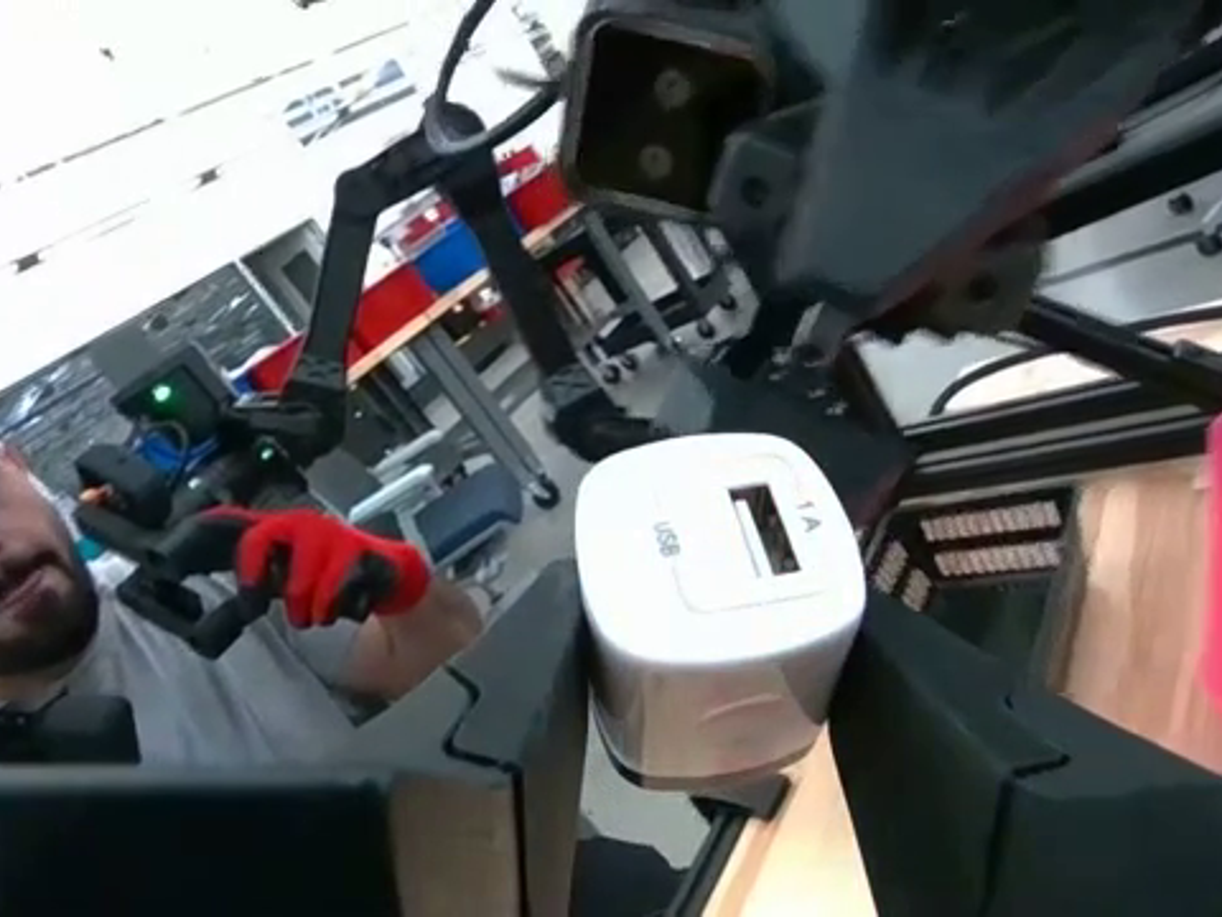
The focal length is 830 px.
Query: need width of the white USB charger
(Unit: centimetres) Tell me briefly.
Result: The true width of the white USB charger is 2.8 centimeters.
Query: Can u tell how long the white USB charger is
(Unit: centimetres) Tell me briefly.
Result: In real life, the white USB charger is about 4.0 centimeters long.
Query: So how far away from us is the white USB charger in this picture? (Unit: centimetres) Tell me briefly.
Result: The depth of the white USB charger is 8.3 centimeters.
